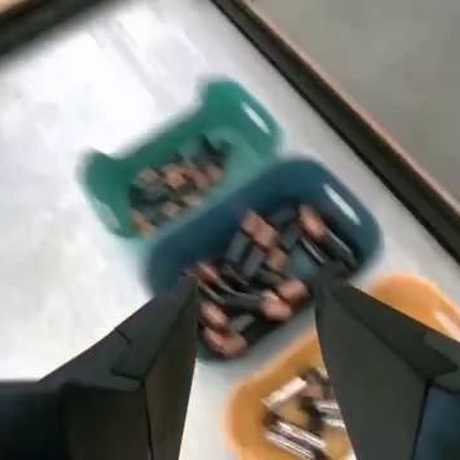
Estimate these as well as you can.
(1) distance gripper fingertips→the blue bin at (249, 261) in cm? A rough figure will do. Tell me briefly.
Solution: approx 20 centimetres
